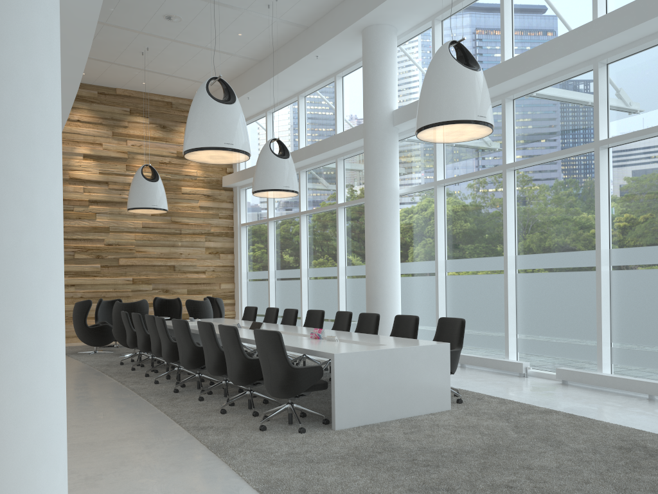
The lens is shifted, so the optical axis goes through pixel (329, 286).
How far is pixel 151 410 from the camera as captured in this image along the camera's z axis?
6441 mm

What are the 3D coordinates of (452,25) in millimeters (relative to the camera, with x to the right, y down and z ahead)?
(2160, -4555, 9952)

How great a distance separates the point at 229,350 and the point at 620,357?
4.97 m

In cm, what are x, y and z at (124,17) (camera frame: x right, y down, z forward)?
(-403, -528, 1121)

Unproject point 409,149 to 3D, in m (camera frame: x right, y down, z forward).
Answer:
(1.55, -2.64, 10.99)

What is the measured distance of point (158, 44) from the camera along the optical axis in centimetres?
1249

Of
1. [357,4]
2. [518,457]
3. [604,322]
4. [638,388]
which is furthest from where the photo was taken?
[357,4]

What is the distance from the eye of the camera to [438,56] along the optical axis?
20.8 ft

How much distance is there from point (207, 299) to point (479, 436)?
26.9 feet

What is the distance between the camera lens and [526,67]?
25.9 feet

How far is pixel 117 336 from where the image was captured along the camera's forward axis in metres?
11.3

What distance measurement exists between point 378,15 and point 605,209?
540 centimetres

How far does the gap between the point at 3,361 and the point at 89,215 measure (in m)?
13.2

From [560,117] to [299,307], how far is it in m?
8.14

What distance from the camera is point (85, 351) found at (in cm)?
1243

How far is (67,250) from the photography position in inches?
572

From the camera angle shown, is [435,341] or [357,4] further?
[357,4]

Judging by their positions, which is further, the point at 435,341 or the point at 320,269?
the point at 320,269

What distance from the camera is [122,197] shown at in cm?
1520

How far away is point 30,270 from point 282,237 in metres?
12.4

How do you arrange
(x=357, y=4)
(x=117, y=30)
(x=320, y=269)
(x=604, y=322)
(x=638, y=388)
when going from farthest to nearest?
(x=320, y=269) > (x=117, y=30) > (x=357, y=4) > (x=604, y=322) > (x=638, y=388)

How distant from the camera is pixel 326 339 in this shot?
6.69 m

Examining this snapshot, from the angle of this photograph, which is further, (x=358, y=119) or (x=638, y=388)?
(x=358, y=119)
